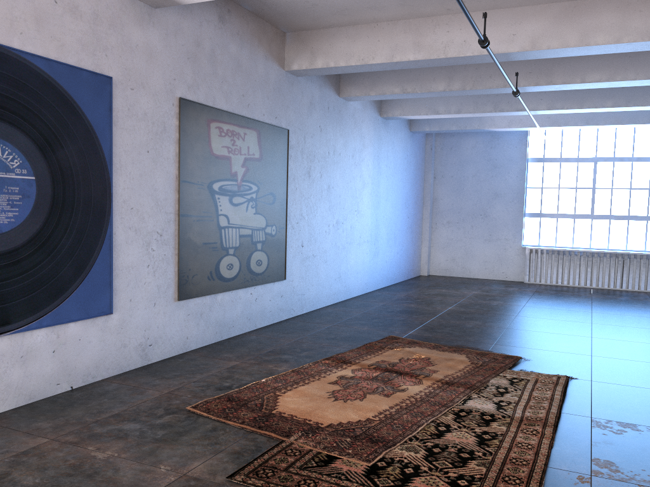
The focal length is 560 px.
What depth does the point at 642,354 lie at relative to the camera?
21.8 feet

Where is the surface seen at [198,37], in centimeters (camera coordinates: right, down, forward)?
(-160, -233, 601)

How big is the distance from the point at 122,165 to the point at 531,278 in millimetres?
10553

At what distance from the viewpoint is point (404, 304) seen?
32.1 feet

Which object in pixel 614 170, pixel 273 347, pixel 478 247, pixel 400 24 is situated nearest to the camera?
pixel 273 347

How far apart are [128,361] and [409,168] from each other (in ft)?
29.6

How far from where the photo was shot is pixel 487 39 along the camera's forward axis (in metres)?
5.39

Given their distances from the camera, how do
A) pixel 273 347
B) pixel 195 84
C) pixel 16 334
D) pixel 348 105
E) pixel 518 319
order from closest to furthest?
1. pixel 16 334
2. pixel 195 84
3. pixel 273 347
4. pixel 518 319
5. pixel 348 105

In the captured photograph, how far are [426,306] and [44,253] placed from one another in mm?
6417

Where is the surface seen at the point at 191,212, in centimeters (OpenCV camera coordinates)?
(-169, -47, 604)

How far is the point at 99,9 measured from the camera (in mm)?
4807

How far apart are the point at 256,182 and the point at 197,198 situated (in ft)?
3.86

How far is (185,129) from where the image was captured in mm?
5878

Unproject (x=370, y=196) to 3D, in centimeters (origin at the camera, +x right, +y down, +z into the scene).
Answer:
(41, -115, 1089)

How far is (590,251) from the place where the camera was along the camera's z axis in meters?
12.9

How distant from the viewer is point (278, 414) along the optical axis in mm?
4270

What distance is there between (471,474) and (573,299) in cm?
839

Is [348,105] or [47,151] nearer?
[47,151]

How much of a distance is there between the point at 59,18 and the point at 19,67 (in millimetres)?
590

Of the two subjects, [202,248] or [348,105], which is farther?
[348,105]

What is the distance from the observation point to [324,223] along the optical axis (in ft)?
29.8

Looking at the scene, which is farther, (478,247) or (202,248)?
(478,247)

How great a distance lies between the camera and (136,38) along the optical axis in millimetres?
5198
